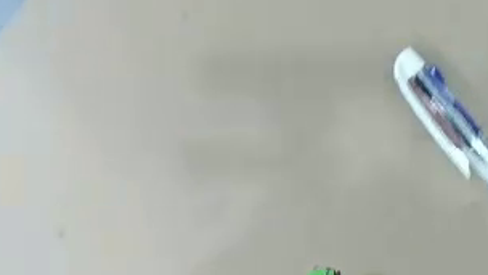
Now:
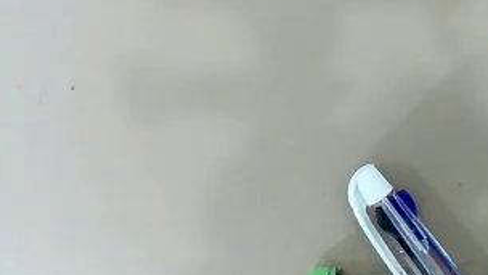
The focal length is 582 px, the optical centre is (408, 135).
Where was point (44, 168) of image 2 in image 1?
[153, 85]
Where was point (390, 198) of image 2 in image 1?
[424, 70]
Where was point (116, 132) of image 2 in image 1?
[216, 48]
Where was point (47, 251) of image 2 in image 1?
[150, 156]
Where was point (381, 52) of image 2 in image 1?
out of view
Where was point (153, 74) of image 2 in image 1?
[246, 3]
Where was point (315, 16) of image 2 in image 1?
out of view
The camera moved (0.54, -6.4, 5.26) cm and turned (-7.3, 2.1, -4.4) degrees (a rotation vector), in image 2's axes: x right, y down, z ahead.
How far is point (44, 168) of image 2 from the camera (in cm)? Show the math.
Match in image 1: (153, 85)
Lens distortion: too large to triangulate
Depth by eye ≈ 15.2 cm
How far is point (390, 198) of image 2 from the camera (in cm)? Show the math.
Match in image 1: (424, 70)
Lens distortion: small
Corrected for the turn = (424, 70) rotated by (7.3, -2.1, 4.4) degrees = (411, -6)
Disparity in y = -6 − 198 = -204 px
Pixels from centre = -6 − 135 = -141 px
Depth = (focal length × move down − pixels from centre × move ahead) ÷ disparity = (582 × (-6.4) − (-141) × 5.26) ÷ (-204) = (-3724.8 − (-741.66)) ÷ (-204) = -2983.14 ÷ (-204) = 14.6 cm
